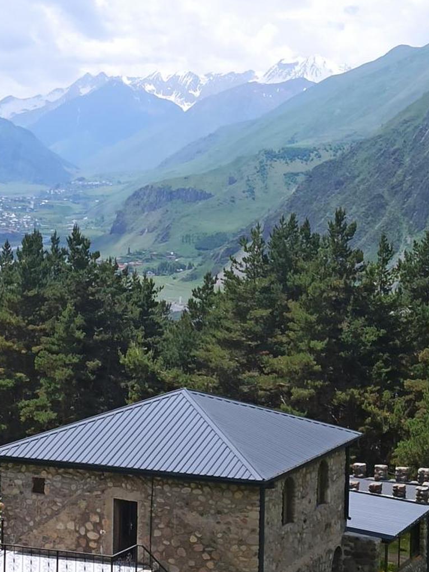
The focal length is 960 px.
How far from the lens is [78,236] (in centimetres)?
7366

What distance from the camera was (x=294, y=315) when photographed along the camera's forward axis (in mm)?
59704

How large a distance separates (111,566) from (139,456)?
3175 millimetres

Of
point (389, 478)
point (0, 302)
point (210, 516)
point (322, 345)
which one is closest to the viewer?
point (210, 516)

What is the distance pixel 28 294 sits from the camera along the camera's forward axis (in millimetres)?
66823

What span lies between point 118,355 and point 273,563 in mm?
44047

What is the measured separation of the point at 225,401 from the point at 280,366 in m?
27.3

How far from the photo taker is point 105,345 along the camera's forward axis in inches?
2681

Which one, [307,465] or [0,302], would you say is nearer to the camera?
[307,465]

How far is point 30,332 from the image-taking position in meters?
66.3

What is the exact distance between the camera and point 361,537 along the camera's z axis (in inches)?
1241

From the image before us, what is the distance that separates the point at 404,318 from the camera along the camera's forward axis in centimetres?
6207

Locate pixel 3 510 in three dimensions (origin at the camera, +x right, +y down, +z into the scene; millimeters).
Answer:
(-6204, 6597, 27859)

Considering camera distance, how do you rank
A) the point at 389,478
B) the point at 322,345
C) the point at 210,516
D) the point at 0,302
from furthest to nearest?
1. the point at 0,302
2. the point at 322,345
3. the point at 389,478
4. the point at 210,516

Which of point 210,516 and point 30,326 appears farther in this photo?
point 30,326

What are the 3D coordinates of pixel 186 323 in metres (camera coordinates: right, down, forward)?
(-2.00, 2.66, 68.00)

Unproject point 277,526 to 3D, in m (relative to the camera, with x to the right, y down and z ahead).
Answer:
(1.73, 6.59, 26.16)

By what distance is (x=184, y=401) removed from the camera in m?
29.4

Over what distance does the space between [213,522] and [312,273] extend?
37.9 meters

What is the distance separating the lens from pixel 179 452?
87.1ft

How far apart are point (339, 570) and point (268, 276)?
3588cm

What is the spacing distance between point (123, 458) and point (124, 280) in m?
50.8
